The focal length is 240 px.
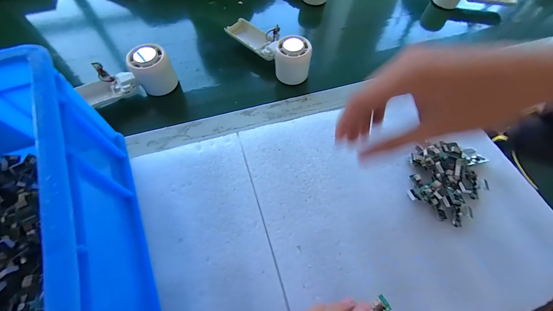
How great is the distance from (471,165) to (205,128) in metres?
0.36

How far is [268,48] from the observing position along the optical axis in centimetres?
39.2

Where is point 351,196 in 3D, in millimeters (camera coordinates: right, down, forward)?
(86, 46, 273)

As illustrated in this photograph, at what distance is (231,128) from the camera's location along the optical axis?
346 millimetres

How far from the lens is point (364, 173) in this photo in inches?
11.55

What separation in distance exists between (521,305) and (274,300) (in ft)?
0.79

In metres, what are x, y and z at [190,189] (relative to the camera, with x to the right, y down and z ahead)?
(-0.097, 0.038, 0.270)

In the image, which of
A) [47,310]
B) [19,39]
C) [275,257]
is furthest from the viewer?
[19,39]

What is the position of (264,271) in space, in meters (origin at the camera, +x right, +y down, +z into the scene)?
(-0.011, 0.113, 0.234)

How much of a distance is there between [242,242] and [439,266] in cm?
20.4

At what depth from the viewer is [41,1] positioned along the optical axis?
0.56 meters

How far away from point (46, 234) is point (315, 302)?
208mm

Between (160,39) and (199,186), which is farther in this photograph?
(160,39)

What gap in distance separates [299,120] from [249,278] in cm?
19.6

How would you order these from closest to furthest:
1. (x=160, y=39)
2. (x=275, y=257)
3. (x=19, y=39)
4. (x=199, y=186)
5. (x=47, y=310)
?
1. (x=47, y=310)
2. (x=275, y=257)
3. (x=199, y=186)
4. (x=19, y=39)
5. (x=160, y=39)

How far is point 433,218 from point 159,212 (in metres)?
0.30

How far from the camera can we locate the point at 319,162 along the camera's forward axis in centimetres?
29.1

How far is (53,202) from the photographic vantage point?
13.8cm

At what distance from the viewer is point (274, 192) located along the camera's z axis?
0.27 meters

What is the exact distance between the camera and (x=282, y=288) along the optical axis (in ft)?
0.75

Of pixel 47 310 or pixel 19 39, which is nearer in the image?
pixel 47 310

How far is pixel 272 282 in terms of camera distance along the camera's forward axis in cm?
23.0

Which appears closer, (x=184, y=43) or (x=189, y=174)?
(x=189, y=174)
